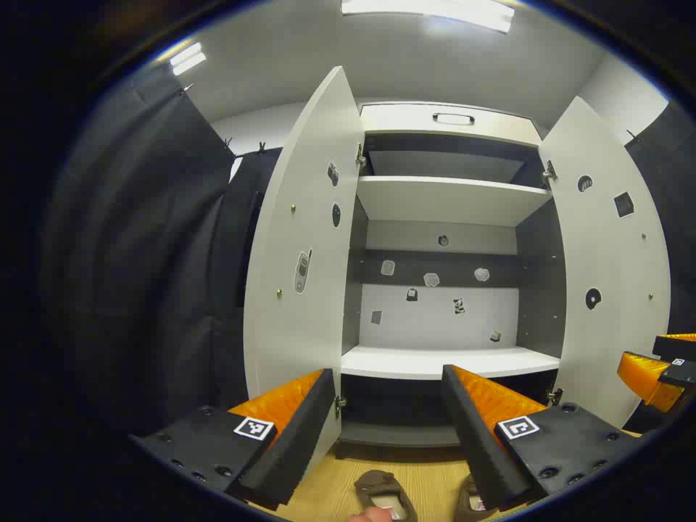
Of the surface at (204, 196) and the shoe cabinet near (443, 217), nearest the camera position is the shoe cabinet near (443, 217).
The straight-line distance between the shoe cabinet near (443, 217) and the surface at (262, 365) is 65 centimetres.
From the lens, the surface at (262, 365) is about 18 centimetres away.
The direct distance between the surface at (288, 269) and the surface at (204, 196) works out to 99 centimetres.
The 3D distance between the surface at (340, 401) and the surface at (517, 314) comes to 58 centimetres.
The straight-line distance between the surface at (566, 357) and the surface at (558, 392) is 10 centimetres.
